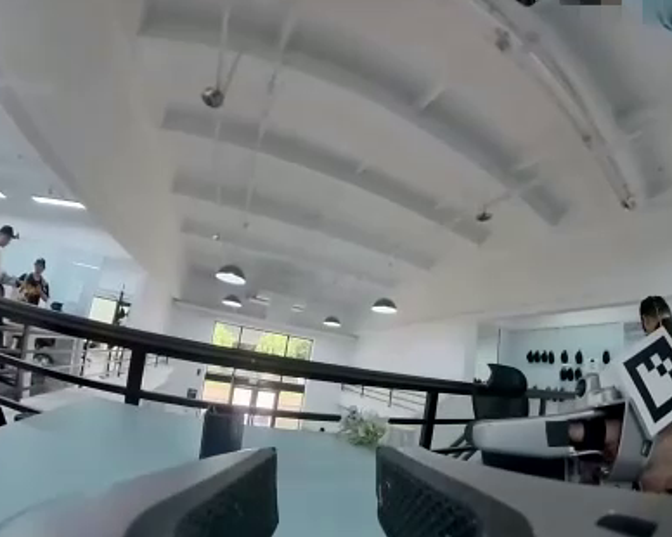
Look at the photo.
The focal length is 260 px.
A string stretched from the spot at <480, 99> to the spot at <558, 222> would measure 264 centimetres.
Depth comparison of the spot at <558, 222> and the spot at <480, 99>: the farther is the spot at <558, 222>.
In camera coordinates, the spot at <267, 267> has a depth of 675 centimetres.
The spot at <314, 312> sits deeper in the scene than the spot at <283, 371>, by 628 centimetres.
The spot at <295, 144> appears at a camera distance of 377 centimetres.
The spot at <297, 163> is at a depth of 382 centimetres.
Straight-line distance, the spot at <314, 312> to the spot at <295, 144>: 468 centimetres.
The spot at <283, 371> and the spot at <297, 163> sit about 345 centimetres from each other.
